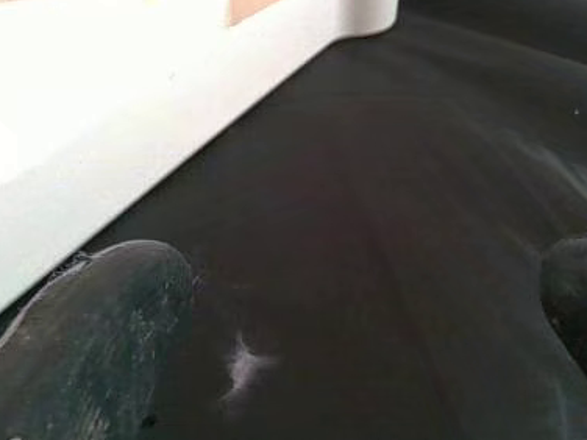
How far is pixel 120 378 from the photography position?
0.074 m

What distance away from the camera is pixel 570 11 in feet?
0.977

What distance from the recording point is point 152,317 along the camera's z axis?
0.085 meters

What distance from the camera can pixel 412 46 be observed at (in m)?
0.293

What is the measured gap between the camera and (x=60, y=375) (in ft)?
0.210

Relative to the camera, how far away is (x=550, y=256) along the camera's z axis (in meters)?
0.095

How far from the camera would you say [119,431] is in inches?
2.90

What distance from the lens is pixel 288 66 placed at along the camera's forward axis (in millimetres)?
266

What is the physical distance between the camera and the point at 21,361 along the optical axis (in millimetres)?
65
